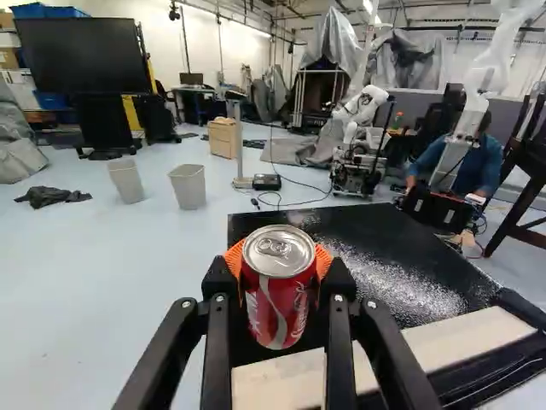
quick q: pixel (452, 306) farther from cam than pixel (69, 373)?
no
So how far away from us is pixel (142, 79) in this picture, in m? Digits only.
2.80
How far from the camera would you say pixel (215, 97) is, in m? Digits only.
6.34
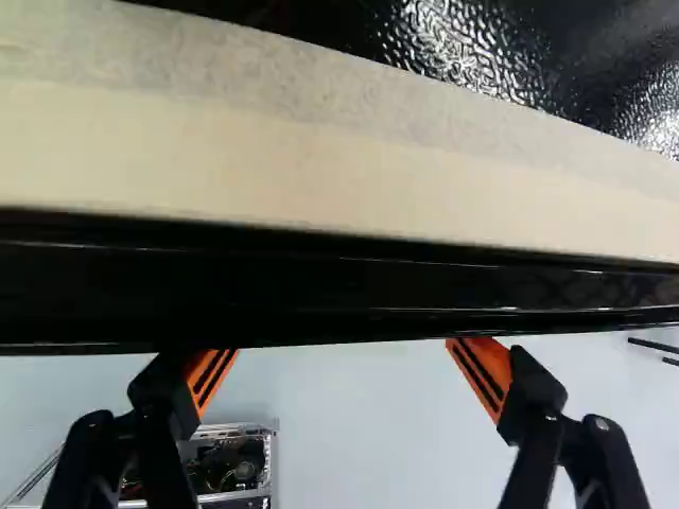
quick q: pixel (482, 424) farther from cam than pixel (351, 489)?
yes
So how far away from us is pixel (380, 435) in this picture, in m? Digits only.
0.96
How far from the camera would you say pixel (317, 473) is, in m? Digits only.
0.90
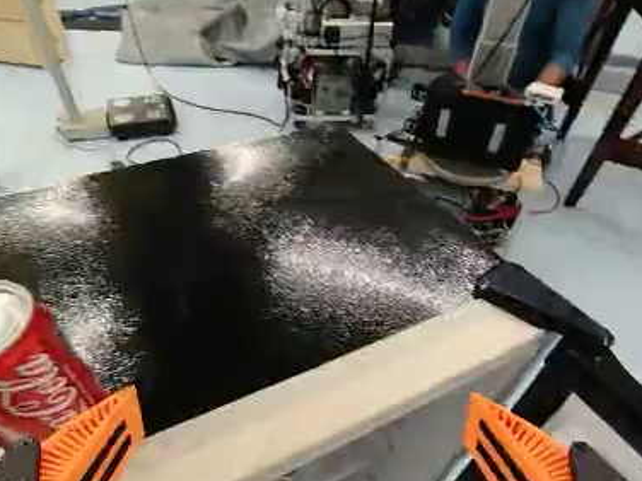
quick q: pixel (340, 272) farther from cam than the red drink can at (21, 367)?
yes
So how far away from us is pixel (94, 77) in this picture, in m? Digits only.
2.92
How far from the camera would you say pixel (432, 338) is, in m? Digits only.
0.30
